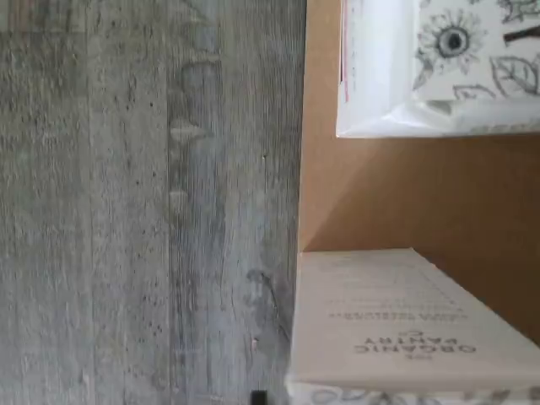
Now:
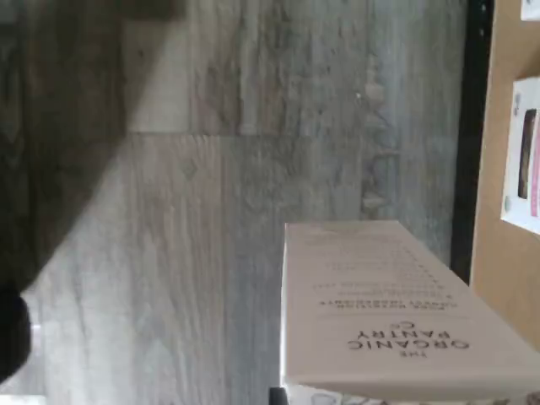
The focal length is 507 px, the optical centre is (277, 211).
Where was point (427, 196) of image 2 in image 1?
[264, 123]
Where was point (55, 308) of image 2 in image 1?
out of view
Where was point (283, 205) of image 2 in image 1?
[51, 136]
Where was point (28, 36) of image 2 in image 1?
out of view
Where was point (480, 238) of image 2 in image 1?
[309, 167]
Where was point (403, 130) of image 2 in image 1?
[224, 24]
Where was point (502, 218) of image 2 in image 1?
[338, 134]
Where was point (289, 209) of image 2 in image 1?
[61, 142]
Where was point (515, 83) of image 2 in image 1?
out of view
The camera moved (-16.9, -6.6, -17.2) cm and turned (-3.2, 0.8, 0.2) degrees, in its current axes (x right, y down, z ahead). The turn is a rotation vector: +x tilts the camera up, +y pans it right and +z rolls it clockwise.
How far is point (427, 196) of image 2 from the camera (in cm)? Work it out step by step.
In image 1: (264, 123)
Lens distortion: small
Corrected for the turn = (264, 123) rotated by (3.2, -0.8, -0.2) degrees = (256, 94)
Shift in x = 256 - 427 = -171 px
Pixels from centre = 256 - 277 = -21 px
Depth = (focal length * move right - pixels from centre * move ahead) / shift = (507 * (-16.9) - (-21) * (-17.2)) / (-171) = (-8568.3 - 361.2) / (-171) = -8929.5 / (-171) = 52.2 cm
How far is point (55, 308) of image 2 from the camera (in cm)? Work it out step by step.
In image 1: out of view, so can't triangulate
Depth by eye ~ 54.0 cm
